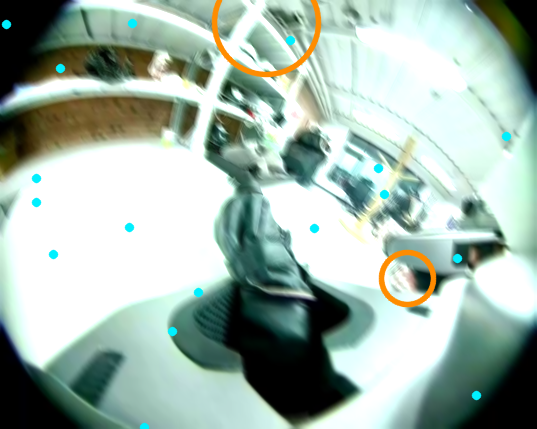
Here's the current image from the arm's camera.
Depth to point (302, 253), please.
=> Depth: 19.2 cm.
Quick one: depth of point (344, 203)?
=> Looks like 413.5 cm.
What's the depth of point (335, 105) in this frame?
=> Maybe 314.7 cm.
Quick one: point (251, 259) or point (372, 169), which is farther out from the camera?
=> Farther: point (372, 169)
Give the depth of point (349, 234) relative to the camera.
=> The camera is 32.2 cm from point (349, 234).
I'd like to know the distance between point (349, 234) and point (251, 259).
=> 33.4 cm or so.
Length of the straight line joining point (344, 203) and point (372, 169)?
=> Close to 170.8 cm.
